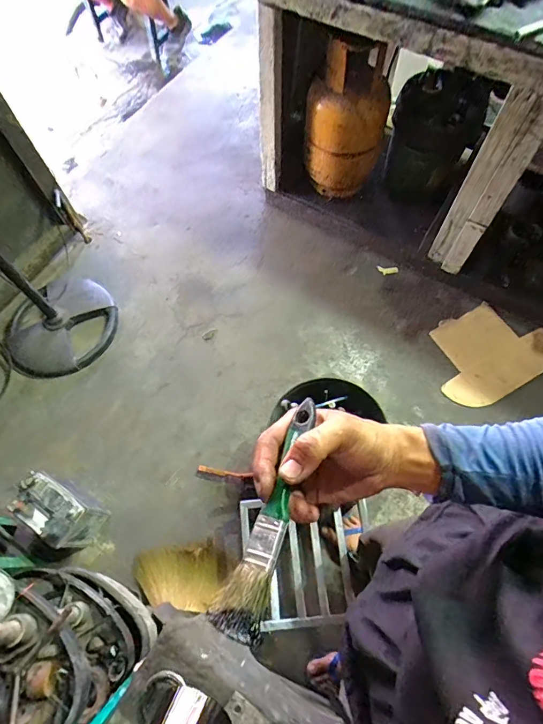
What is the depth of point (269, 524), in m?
0.300
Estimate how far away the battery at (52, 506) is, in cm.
122.9
